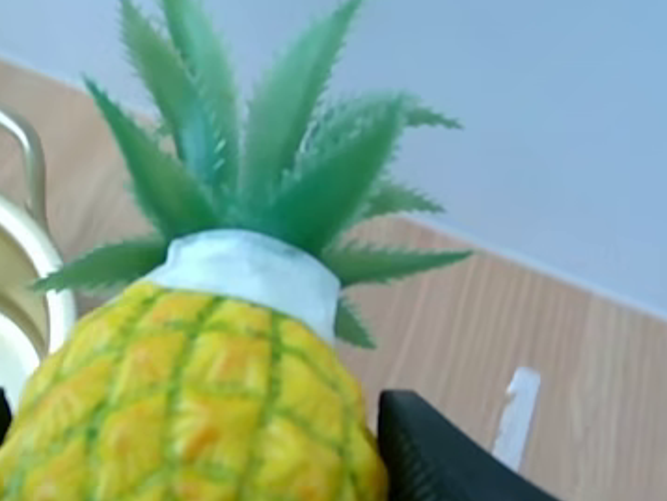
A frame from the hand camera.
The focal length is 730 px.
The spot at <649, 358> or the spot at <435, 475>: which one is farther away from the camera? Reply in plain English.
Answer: I think the spot at <649, 358>.
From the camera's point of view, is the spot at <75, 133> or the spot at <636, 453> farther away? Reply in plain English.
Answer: The spot at <75, 133> is further away.
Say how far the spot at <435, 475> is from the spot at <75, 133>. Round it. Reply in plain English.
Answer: Straight line: 35cm.
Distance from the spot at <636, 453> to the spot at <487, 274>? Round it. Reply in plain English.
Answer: My estimate is 10cm.
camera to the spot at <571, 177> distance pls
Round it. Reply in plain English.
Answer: 32cm.
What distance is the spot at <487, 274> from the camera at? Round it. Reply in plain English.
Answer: Close to 37cm.
